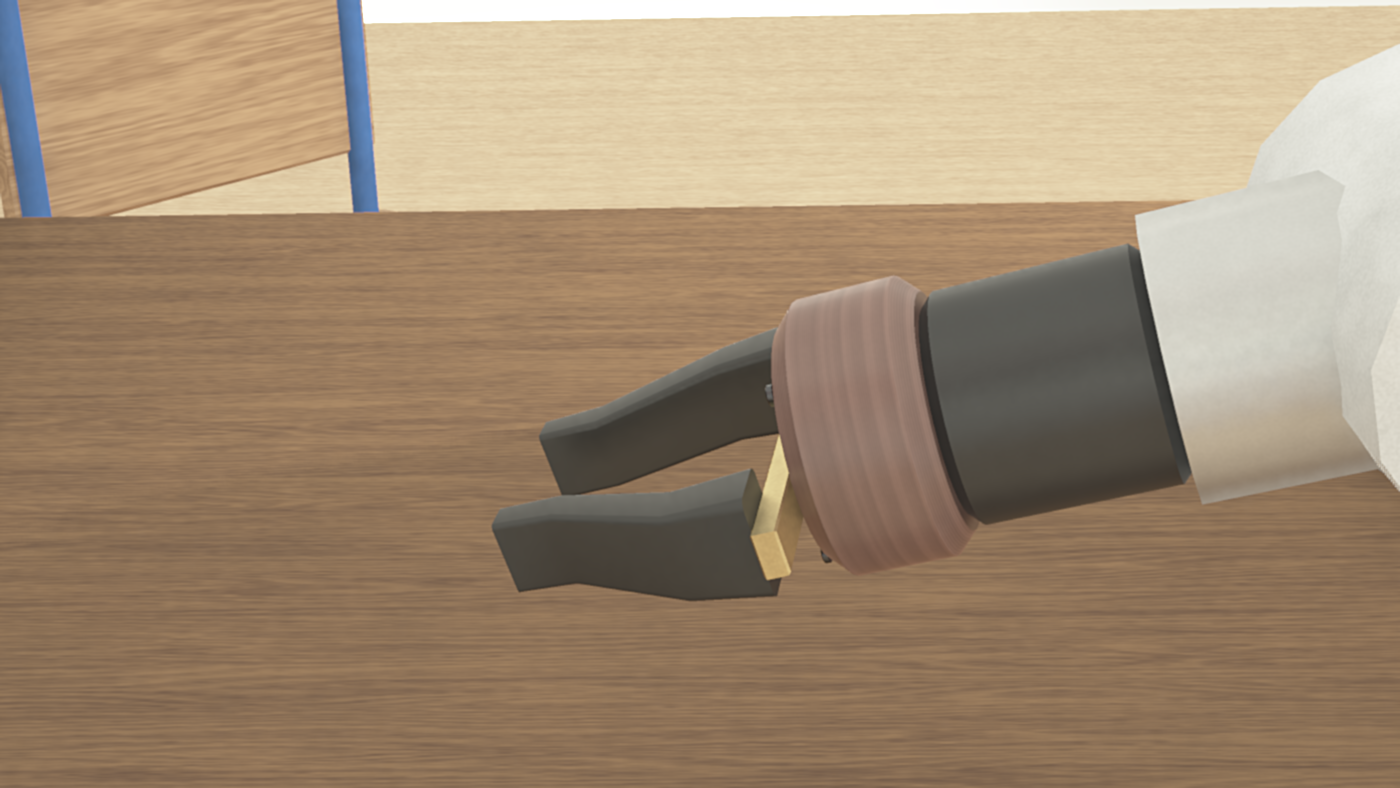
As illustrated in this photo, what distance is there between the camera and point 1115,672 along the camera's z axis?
2.353 ft

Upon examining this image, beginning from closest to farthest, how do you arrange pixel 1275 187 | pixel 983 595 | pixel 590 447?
1. pixel 1275 187
2. pixel 590 447
3. pixel 983 595

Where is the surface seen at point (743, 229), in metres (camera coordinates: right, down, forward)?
(0.029, -0.111, 1.254)

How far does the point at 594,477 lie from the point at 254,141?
1496 mm

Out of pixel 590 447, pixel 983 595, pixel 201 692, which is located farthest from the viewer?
pixel 983 595

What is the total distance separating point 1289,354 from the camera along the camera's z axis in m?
0.38

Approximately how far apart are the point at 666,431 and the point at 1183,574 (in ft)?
1.27

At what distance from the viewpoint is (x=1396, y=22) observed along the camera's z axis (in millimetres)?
5110

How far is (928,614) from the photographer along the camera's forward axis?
76.2 cm

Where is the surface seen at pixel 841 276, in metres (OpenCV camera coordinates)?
(0.088, -0.073, 1.160)

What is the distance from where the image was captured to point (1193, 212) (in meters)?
0.40

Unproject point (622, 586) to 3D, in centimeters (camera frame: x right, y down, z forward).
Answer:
(-1.8, 4.4, 42.3)

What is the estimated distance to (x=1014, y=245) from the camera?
1211mm

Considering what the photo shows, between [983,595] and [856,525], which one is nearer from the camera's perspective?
[856,525]

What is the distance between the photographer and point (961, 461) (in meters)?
0.41

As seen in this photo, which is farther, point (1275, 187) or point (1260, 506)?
point (1260, 506)

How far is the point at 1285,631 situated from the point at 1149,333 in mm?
393

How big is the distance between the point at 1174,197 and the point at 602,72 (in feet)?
5.50

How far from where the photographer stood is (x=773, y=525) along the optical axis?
0.40 meters

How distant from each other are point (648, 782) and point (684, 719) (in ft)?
0.14

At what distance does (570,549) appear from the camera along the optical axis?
1.404ft

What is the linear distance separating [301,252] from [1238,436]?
0.93m

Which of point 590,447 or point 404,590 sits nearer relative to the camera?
point 590,447
